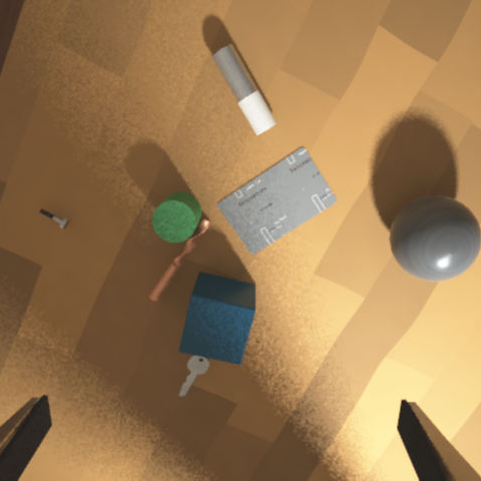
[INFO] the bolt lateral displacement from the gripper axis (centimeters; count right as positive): -15.4
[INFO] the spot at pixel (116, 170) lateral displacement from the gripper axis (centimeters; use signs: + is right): -10.3
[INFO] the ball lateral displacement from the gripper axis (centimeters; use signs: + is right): 13.6
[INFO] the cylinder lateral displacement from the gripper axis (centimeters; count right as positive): -5.0
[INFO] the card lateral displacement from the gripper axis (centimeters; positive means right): 2.8
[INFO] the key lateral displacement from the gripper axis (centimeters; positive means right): -4.7
